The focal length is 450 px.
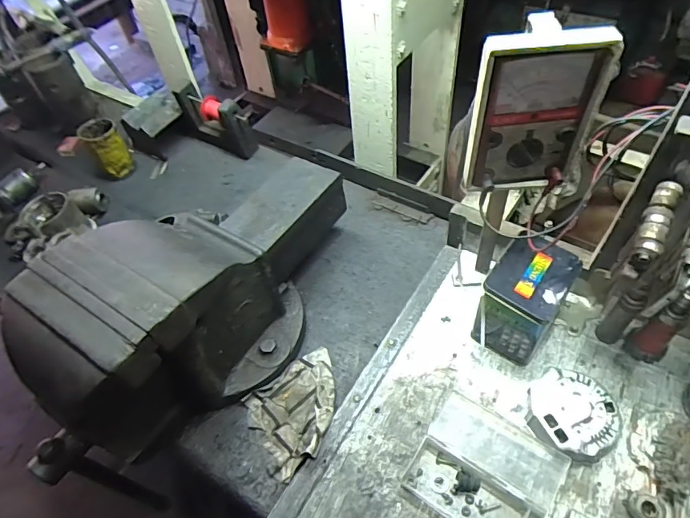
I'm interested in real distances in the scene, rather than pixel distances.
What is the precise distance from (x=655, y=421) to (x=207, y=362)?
1.939 ft

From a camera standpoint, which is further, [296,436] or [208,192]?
[208,192]

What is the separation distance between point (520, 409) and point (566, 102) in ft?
1.311

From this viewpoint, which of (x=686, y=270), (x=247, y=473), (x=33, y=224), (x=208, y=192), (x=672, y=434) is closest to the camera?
(x=686, y=270)

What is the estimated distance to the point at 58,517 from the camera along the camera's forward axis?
1.270 m

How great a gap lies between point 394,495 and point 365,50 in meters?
0.735

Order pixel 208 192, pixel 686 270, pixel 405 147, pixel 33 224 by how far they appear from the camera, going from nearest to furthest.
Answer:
pixel 686 270 < pixel 33 224 < pixel 208 192 < pixel 405 147

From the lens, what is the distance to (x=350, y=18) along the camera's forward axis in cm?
83.8

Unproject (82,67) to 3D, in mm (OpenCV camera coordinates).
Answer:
(-612, -447, 1069)

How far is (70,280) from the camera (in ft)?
1.678

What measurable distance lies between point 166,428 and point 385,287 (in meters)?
0.412

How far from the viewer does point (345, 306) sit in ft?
2.620

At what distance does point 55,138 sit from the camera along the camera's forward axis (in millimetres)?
1195

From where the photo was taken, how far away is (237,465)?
63.4cm

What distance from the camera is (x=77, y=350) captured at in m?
0.469

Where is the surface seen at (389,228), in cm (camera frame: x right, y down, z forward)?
(8.9, -6.0, 89.7)

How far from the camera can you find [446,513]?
0.552 meters

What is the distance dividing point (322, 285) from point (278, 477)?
32.4 cm

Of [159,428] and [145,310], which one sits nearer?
[145,310]

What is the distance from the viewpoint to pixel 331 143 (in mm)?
1305

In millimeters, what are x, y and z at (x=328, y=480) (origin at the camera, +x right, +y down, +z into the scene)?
(-22, 289, 593)

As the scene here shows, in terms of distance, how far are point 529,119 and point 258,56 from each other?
1.227 m

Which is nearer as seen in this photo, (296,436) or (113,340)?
(113,340)
